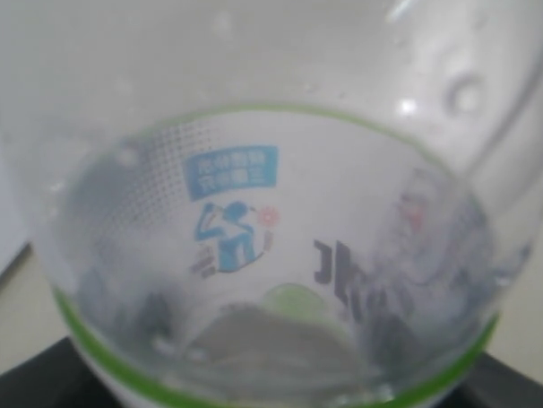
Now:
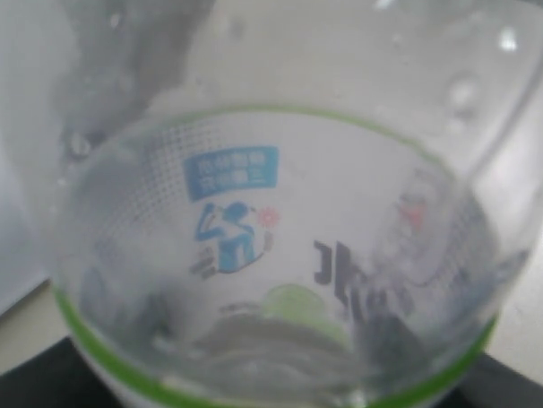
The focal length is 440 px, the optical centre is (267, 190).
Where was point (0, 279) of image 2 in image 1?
out of view
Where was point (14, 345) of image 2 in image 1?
out of view
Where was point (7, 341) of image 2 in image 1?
out of view
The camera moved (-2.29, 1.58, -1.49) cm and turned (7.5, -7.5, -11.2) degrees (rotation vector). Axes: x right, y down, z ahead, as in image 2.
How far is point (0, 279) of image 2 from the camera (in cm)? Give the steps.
In image 1: out of view, so can't triangulate
Depth ≈ 26.3 cm
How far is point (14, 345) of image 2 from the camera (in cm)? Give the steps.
In image 1: out of view, so can't triangulate
Depth ≈ 22.8 cm
